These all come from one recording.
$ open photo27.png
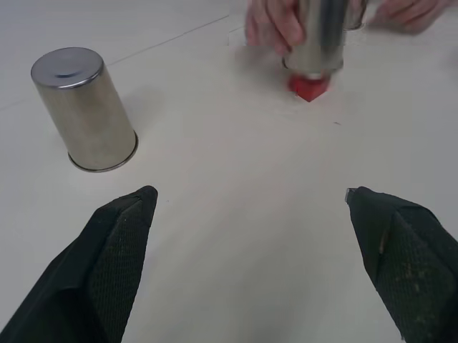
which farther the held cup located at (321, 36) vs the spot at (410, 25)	The spot at (410, 25)
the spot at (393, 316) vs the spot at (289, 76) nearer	The spot at (393, 316)
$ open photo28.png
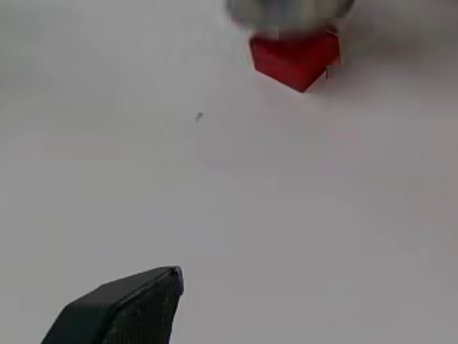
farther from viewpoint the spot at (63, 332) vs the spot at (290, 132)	The spot at (290, 132)
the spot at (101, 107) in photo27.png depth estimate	8 inches
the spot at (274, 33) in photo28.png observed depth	11 inches
